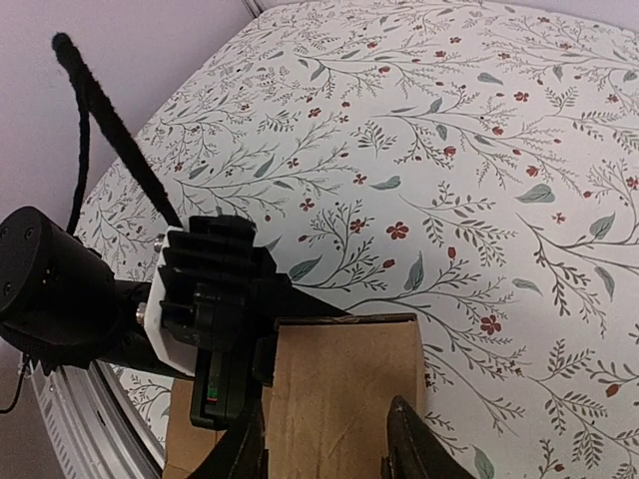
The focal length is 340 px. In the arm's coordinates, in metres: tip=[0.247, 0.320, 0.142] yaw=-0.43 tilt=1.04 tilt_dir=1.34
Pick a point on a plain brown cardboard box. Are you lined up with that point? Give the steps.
Plain brown cardboard box: at (342, 368)
Going straight down, the gripper lands at: (338, 414)
Error right in the image ~ 0.002 m
Error up in the image ~ 0.017 m
Image right, in the arm's axes = (cos(yaw), sin(yaw)) = (cos(-0.43), sin(-0.43)) = (0.909, -0.417)
Image up, in the arm's axes = (-sin(yaw), cos(yaw)) = (0.417, 0.909)
Move = error right * image right + error up * image up = 0.002 * (0.909, -0.417) + 0.017 * (0.417, 0.909) = (0.009, 0.015) m
New position = tip + move = (0.247, 0.320) + (0.009, 0.015) = (0.256, 0.335) m
Length of the move = sqrt(0.009**2 + 0.015**2) = 0.017 m
Lined up (within 0.02 m)? 0.017 < 0.02, so yes
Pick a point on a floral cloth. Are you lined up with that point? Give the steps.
Floral cloth: at (429, 157)
Going straight down, the gripper lands at: (338, 414)
Error right in the image ~ 0.062 m
Error up in the image ~ 0.214 m
Image right, in the arm's axes = (cos(yaw), sin(yaw)) = (cos(-0.43), sin(-0.43)) = (0.909, -0.417)
Image up, in the arm's axes = (-sin(yaw), cos(yaw)) = (0.417, 0.909)
Move = error right * image right + error up * image up = 0.062 * (0.909, -0.417) + 0.214 * (0.417, 0.909) = (0.146, 0.169) m
New position = tip + move = (0.247, 0.320) + (0.146, 0.169) = (0.393, 0.489) m
Length of the move = sqrt(0.146**2 + 0.169**2) = 0.223 m
Lined up (within 0.02 m)? 0.223 >= 0.02, so no
